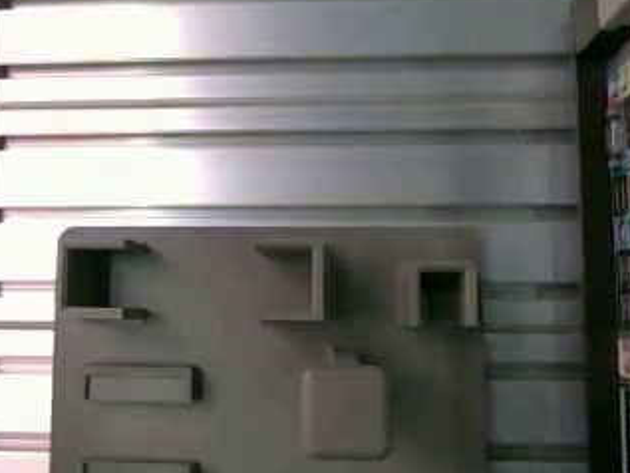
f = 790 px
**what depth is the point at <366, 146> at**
Along the camera's viewing axis, the point at <366, 146> is 0.414 metres out.

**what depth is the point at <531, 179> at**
Along the camera's viewing axis, the point at <531, 179> is 0.409 metres out.

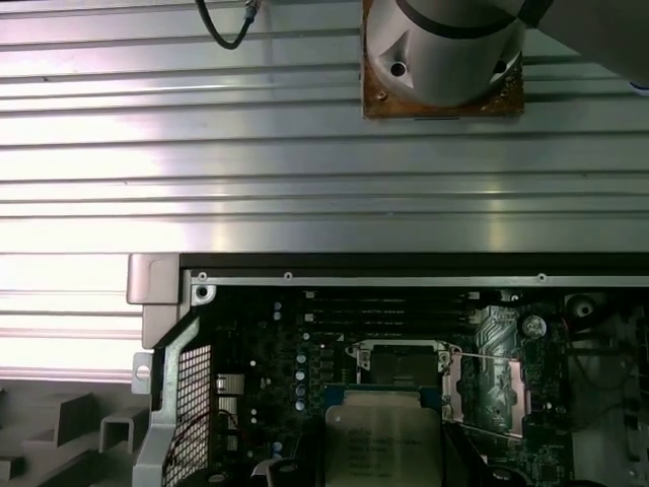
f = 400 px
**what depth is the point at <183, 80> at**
Along the camera's viewing axis, the point at <183, 80> is 0.412 metres out.

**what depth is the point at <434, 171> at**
Along the camera's viewing axis, the point at <434, 171> is 0.386 metres out.

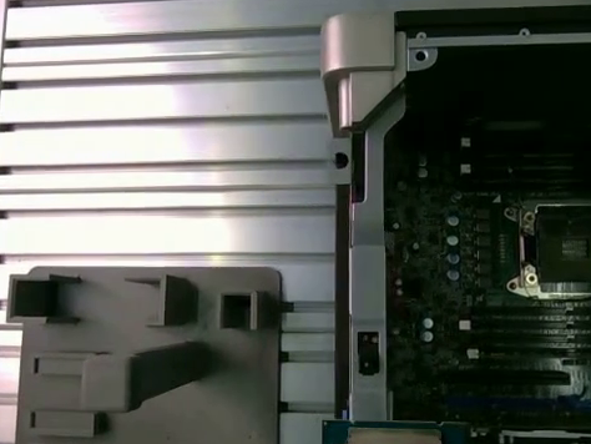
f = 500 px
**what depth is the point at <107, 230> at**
Along the camera's viewing axis, the point at <107, 230> is 0.427 metres out.

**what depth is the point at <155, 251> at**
Along the camera's viewing axis, the point at <155, 251> is 0.418 metres out.

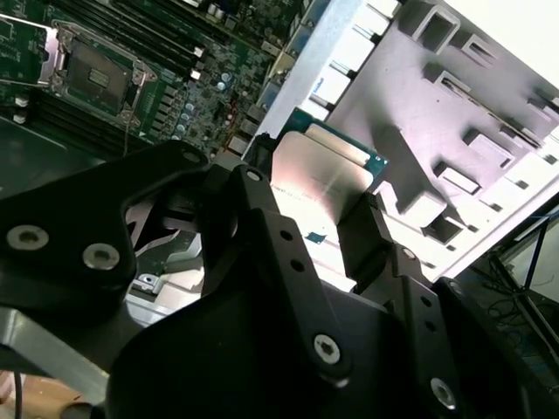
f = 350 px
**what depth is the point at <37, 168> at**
Along the camera's viewing axis, the point at <37, 168> is 0.375 metres out.

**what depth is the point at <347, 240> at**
Along the camera's viewing axis, the point at <347, 240> is 0.148 metres out.

